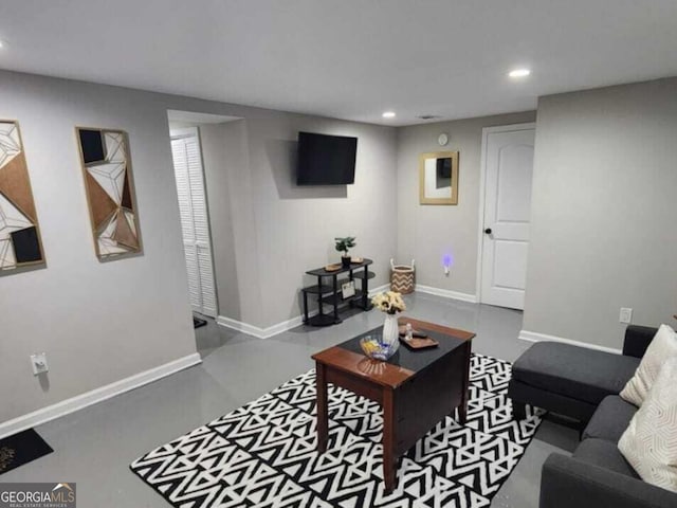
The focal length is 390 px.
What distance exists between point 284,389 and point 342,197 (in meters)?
2.53

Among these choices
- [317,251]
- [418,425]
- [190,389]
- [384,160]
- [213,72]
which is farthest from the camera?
[384,160]

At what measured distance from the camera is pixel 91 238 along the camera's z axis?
8.97 feet

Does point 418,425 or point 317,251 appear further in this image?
point 317,251

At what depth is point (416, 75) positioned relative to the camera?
2.69 meters

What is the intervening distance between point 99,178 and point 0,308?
1.02 metres

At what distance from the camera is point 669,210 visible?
3.00 m

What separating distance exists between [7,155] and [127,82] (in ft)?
2.84

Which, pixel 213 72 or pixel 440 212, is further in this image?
pixel 440 212

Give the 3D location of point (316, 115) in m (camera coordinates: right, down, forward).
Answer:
(-0.24, -1.53, 4.27)

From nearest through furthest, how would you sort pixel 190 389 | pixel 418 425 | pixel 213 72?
pixel 418 425 → pixel 213 72 → pixel 190 389

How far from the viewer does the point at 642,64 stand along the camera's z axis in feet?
8.27

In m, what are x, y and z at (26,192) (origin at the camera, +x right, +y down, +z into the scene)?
(-1.96, -0.39, 2.43)

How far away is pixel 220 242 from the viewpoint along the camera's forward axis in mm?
4238

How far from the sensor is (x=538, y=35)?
77.6 inches

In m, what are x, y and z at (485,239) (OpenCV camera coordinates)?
(1.84, -0.18, 4.85)

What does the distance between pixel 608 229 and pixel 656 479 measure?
2.43 meters

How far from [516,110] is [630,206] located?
1.65 metres

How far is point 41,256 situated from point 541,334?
4.15 metres

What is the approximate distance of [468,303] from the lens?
5.05m

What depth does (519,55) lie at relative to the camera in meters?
2.30

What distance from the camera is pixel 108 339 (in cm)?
290
